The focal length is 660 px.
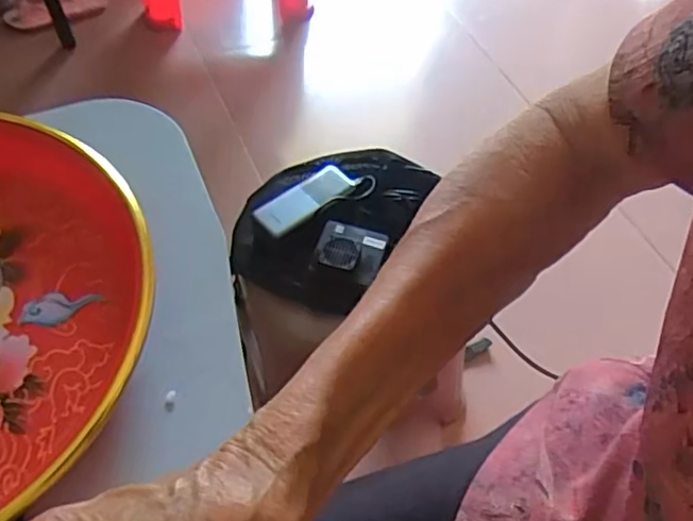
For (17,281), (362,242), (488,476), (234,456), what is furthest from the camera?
(362,242)

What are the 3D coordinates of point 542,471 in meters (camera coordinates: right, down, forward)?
(0.118, 0.127, 0.396)

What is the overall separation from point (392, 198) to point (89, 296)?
53.6 cm

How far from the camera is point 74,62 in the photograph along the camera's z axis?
5.126ft

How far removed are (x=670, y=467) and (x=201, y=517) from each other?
0.14 m

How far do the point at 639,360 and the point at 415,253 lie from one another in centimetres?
24.4

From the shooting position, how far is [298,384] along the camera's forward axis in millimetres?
232

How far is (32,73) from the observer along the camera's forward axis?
1.62 metres

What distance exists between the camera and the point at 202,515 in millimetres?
190

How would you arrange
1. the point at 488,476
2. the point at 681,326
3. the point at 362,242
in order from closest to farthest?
the point at 681,326 → the point at 488,476 → the point at 362,242

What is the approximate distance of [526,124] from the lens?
1.020 feet

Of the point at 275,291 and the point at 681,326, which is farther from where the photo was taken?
the point at 275,291

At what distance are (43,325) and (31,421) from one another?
44 millimetres

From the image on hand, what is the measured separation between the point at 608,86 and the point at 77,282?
254 millimetres

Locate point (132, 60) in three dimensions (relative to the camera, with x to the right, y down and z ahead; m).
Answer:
(-0.520, -0.486, 1.597)

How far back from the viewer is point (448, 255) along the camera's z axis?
0.907 ft

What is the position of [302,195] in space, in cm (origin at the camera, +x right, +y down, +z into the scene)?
(-5.5, -8.1, 81.7)

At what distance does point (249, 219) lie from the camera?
2.696 feet

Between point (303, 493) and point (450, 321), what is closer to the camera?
point (303, 493)

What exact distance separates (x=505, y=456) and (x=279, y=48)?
1.42 metres

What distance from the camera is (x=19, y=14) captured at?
165.6 centimetres

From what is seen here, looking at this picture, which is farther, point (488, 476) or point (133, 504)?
point (488, 476)

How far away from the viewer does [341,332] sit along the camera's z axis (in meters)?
0.25
